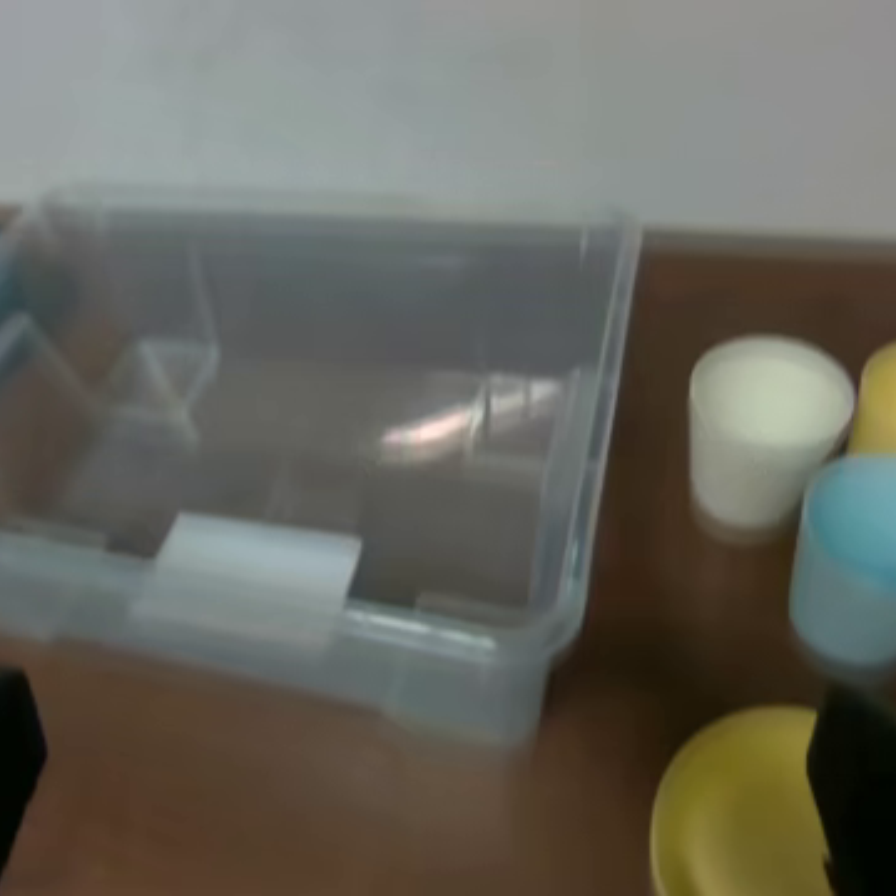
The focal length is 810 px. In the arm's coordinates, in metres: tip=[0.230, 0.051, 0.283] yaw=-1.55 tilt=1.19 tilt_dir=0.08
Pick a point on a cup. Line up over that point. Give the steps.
Cup: at (772, 387)
Spot straight below the gripper: below the picture
Error right in the picture ~ 0.155 m
Error up in the picture ~ 0.277 m
Picture right, in the arm's axes = (cos(yaw), sin(yaw)) = (cos(-1.55), sin(-1.55)) = (0.021, -1.000)
Picture up, in the arm's axes = (-sin(yaw), cos(yaw)) = (1.000, 0.021)
Move = error right * picture right + error up * picture up = 0.155 * (0.021, -1.000) + 0.277 * (1.000, 0.021) = (0.280, -0.149) m
New position = tip + move = (0.230, 0.051) + (0.280, -0.149) = (0.510, -0.098) m
Length of the move = sqrt(0.280**2 + (-0.149)**2) = 0.317 m
Lined up before the move (within 0.02 m)? 0.317 >= 0.02, so no
